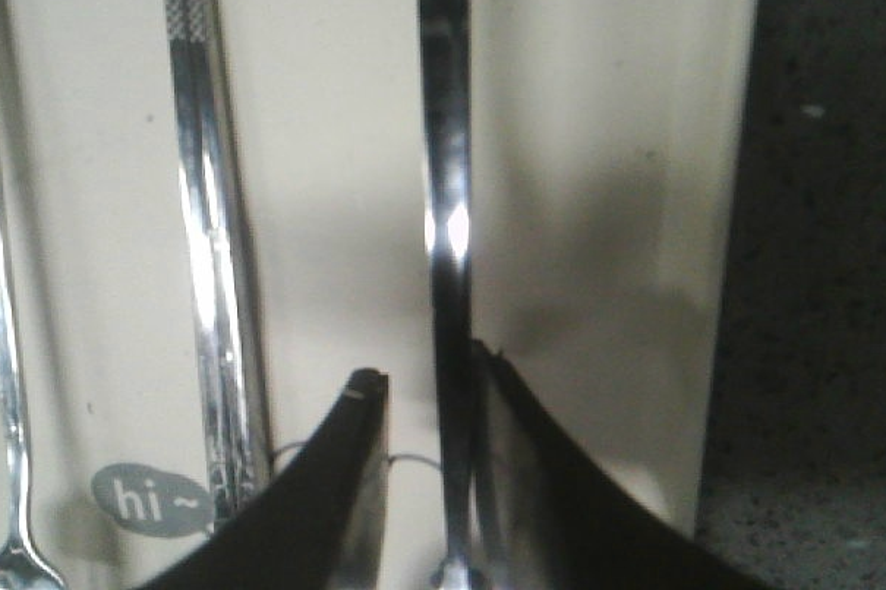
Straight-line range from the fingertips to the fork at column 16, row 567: eleven centimetres.
